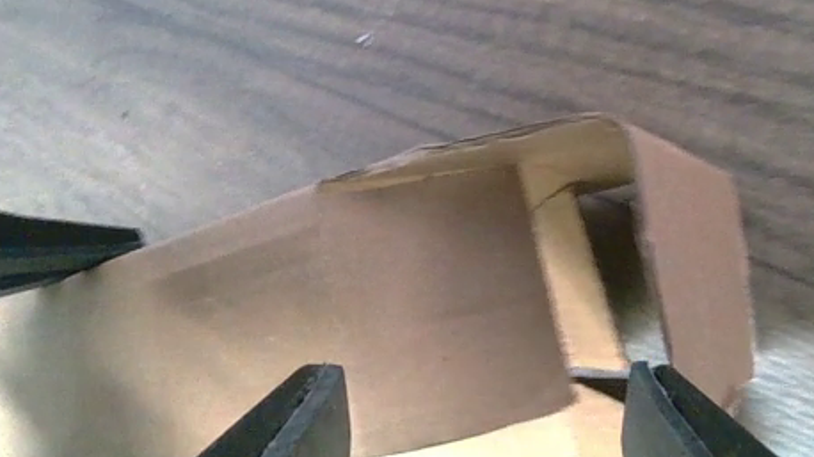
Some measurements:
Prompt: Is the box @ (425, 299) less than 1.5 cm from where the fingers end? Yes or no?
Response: no

